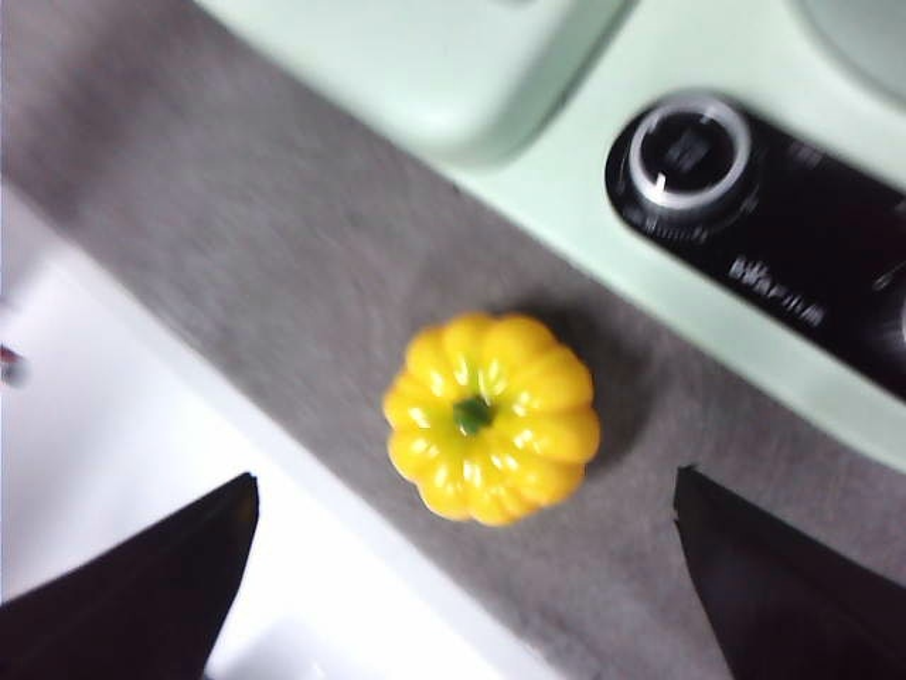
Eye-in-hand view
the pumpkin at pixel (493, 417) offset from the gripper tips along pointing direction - 10 cm
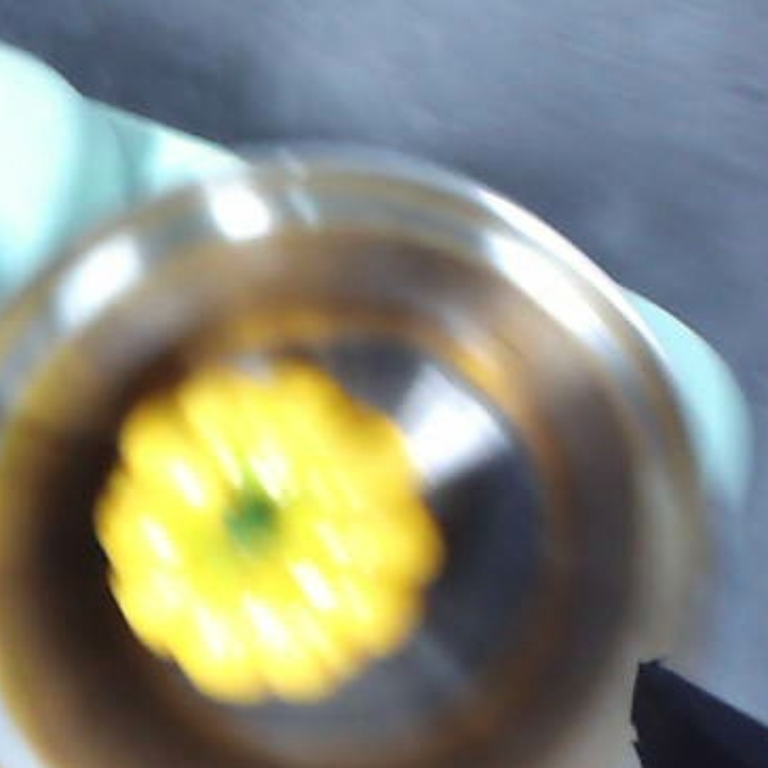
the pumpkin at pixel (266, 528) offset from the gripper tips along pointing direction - 9 cm
